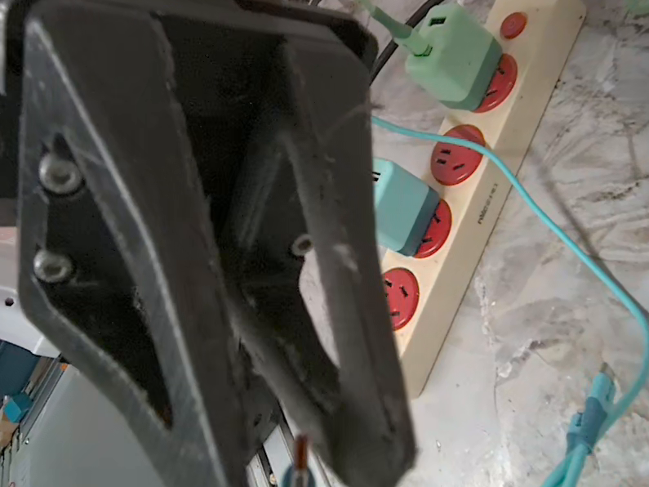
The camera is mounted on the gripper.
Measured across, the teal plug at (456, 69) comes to 53mm.
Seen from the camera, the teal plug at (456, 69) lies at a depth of 310mm.
